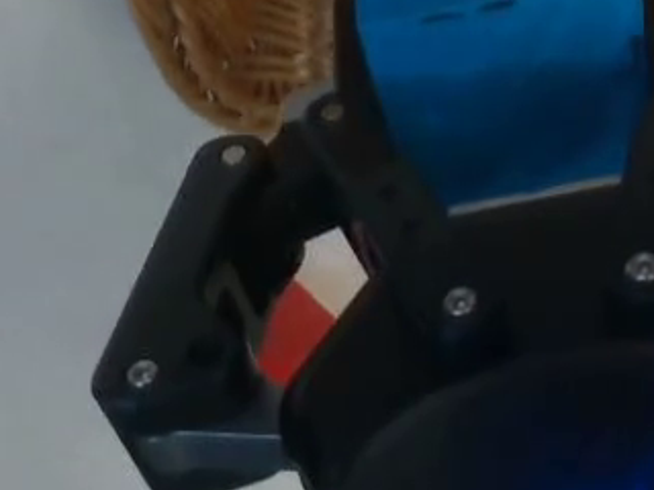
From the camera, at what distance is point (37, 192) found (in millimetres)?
453

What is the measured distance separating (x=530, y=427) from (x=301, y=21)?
25.8 cm

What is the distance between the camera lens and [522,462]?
113 millimetres

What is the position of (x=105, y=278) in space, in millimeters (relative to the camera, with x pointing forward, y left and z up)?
(482, 85, -13)

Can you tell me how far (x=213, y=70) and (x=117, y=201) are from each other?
13.1 cm

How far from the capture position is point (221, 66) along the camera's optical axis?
1.125 ft

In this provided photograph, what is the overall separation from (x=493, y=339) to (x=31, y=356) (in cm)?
40.0

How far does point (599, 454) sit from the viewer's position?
112 millimetres

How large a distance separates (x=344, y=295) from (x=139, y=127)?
11.0 centimetres

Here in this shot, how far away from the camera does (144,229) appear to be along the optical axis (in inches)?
18.33

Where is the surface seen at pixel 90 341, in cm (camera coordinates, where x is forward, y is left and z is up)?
(50.5, 9.5, -3.9)

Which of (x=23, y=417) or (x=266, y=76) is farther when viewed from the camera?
(x=23, y=417)

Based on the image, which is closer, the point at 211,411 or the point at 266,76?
the point at 211,411

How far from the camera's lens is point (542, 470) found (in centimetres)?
11.2

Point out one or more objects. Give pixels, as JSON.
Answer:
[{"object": "blue cube", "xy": [495, 15]}]

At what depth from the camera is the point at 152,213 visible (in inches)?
18.13

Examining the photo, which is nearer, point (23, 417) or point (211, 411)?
point (211, 411)

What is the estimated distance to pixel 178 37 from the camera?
1.090 feet
